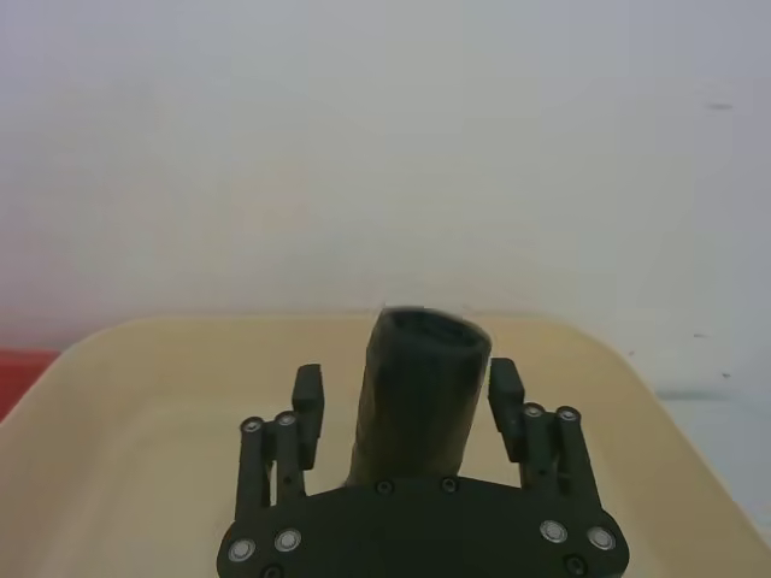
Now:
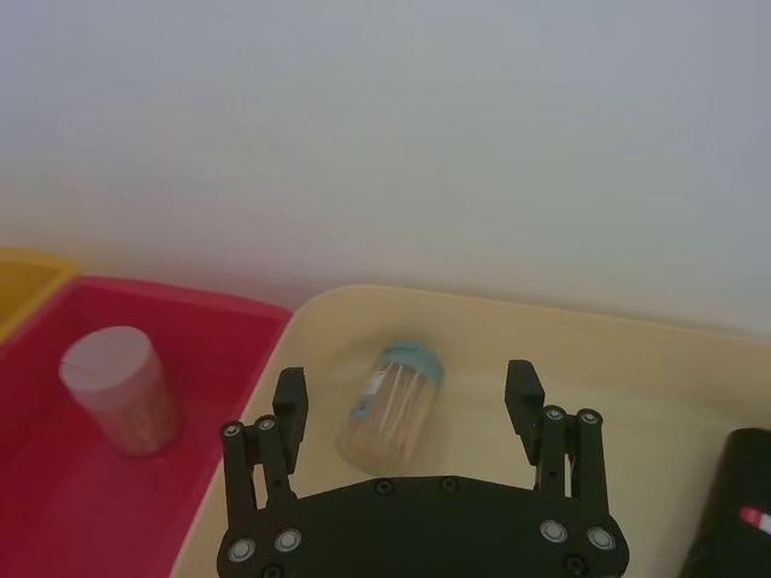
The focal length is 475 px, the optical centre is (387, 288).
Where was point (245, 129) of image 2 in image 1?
out of view
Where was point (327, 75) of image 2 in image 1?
[63, 85]
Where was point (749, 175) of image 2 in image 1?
[479, 159]
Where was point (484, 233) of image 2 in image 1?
[266, 242]
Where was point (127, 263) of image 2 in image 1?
out of view
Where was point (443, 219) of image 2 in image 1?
[222, 233]
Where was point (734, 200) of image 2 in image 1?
[474, 184]
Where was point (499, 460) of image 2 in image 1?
[315, 480]
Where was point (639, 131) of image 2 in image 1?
[377, 124]
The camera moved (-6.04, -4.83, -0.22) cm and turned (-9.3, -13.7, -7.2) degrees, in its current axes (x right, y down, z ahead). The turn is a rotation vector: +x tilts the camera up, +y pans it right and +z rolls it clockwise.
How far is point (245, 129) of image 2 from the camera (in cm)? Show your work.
Match in image 1: out of view, so can't triangulate
Depth by eye ~ 29.7 cm
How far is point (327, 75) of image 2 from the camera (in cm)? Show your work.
Match in image 1: (63, 85)
Lens distortion: small
With the camera's turn undone = (63, 85) rotated by (9.3, 13.7, 7.2) degrees = (219, -14)
Disparity in x = 219 - 327 = -108 px
Pixels from centre = 219 - 387 = -168 px
Depth = (focal length * move right - pixels from centre * move ahead) / disparity = (475 * (-6.04) - (-168) * (-0.22)) / (-108) = (-2869 - 36.96) / (-108) = -2905.96 / (-108) = 26.9 cm
